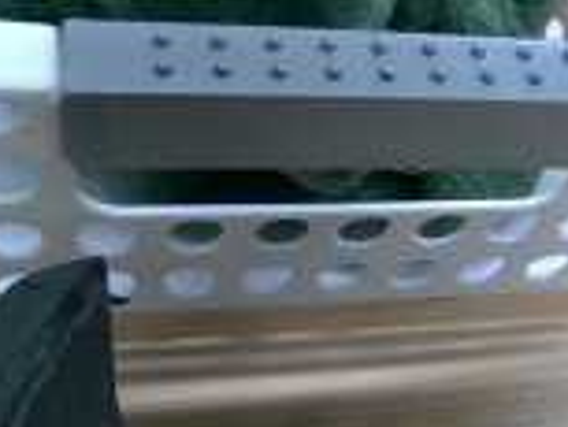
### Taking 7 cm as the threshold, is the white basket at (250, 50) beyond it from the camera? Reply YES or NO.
YES

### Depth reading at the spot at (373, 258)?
approximately 14.6 cm

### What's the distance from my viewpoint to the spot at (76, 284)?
approximately 9.0 cm

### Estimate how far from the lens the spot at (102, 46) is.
approximately 9.1 cm

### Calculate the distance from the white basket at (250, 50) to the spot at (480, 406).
approximately 9.4 cm

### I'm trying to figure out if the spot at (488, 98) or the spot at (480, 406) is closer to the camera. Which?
the spot at (488, 98)

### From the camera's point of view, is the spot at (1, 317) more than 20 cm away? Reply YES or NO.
NO

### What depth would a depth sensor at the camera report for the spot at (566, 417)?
approximately 15.7 cm

